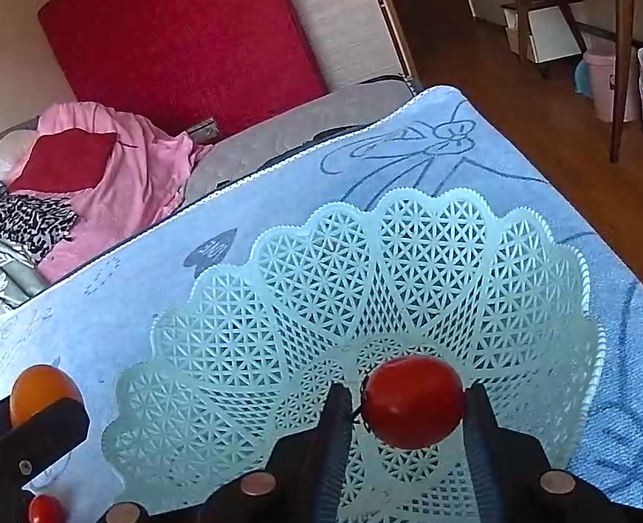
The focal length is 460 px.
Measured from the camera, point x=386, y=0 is 114.5 in away.
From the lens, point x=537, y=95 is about 86.4 in away.
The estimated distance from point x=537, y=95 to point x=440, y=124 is 86.7 in.
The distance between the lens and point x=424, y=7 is 179.6 in.
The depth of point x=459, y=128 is 16.1 in.
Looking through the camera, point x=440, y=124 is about 17.0 in away.
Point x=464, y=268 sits 8.7 in from the camera.
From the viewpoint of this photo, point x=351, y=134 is 20.8 in away.
